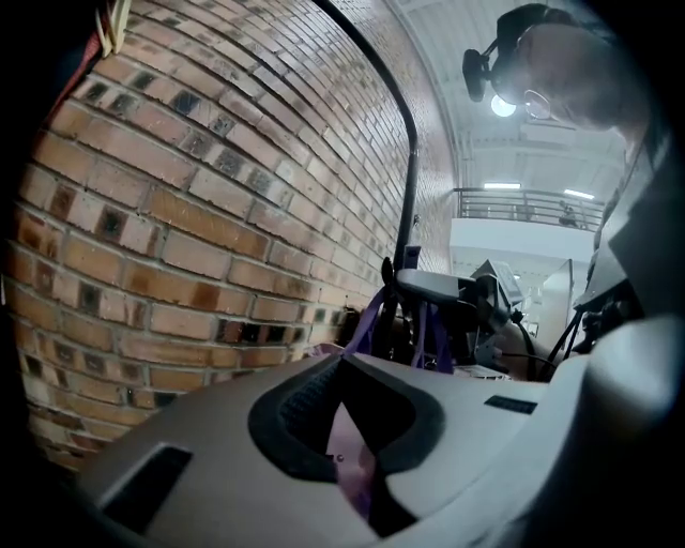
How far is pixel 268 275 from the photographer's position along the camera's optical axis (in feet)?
1.090

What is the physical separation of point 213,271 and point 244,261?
0.062 meters

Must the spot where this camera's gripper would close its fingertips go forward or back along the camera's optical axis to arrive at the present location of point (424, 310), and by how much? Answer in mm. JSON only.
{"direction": "forward", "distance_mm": 76}

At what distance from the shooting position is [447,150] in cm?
242.2

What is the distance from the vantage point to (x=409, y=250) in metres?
0.254

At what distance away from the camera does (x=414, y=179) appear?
291mm

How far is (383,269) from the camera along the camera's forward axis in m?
0.234

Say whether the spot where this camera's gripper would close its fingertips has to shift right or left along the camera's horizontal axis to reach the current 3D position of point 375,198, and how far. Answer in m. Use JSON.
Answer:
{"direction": "right", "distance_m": 0.117}

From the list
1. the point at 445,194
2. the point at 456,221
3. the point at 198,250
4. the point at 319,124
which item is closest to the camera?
the point at 198,250

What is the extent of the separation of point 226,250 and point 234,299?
9.6 centimetres

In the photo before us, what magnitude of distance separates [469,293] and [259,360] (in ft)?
1.412

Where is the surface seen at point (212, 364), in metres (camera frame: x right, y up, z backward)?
(-0.270, -0.186, -0.253)

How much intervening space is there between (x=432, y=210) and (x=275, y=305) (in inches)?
66.22

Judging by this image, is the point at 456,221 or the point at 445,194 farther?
the point at 456,221

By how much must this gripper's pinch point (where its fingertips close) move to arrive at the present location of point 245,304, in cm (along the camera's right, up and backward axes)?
(-21.1, -1.0, -19.2)

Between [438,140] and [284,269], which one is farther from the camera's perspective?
[438,140]

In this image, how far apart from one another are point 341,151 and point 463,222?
3645 millimetres

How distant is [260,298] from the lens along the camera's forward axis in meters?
0.326

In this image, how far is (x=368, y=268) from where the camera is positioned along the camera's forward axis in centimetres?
63.7

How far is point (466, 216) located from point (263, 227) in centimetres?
424.9

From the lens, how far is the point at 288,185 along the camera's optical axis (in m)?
0.332

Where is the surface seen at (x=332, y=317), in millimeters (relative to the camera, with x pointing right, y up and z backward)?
(-37, -140, -511)

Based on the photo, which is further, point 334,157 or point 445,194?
point 445,194

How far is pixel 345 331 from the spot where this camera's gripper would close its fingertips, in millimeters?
494

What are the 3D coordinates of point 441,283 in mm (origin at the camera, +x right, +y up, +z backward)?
(112, -10, -168)

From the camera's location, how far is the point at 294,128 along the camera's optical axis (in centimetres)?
30.8

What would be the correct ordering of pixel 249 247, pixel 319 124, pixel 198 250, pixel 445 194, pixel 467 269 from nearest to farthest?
pixel 198 250 → pixel 249 247 → pixel 319 124 → pixel 445 194 → pixel 467 269
